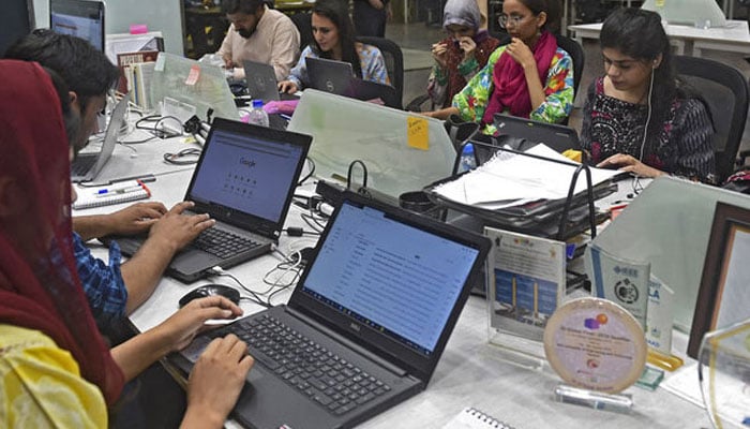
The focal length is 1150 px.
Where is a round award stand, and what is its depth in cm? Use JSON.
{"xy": [595, 353], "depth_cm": 168.1}
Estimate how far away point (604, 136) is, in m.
2.889
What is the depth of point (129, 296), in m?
1.994
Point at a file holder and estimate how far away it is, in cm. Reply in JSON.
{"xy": [539, 211], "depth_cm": 189.0}
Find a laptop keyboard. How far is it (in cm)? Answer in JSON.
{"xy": [309, 366], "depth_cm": 177.2}
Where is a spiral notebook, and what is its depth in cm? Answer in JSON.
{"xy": [110, 194], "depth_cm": 261.5}
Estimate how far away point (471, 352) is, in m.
1.822
